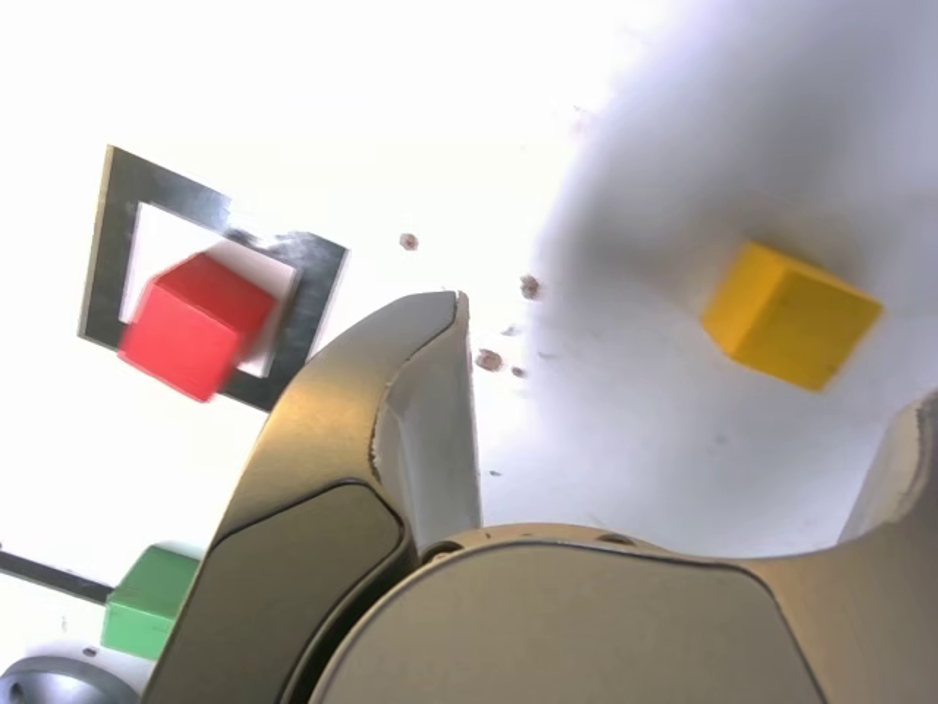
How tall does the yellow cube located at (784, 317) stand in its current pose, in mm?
40 mm
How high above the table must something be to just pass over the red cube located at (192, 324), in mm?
40 mm
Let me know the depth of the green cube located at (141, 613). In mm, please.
300 mm
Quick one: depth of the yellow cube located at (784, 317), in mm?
205 mm
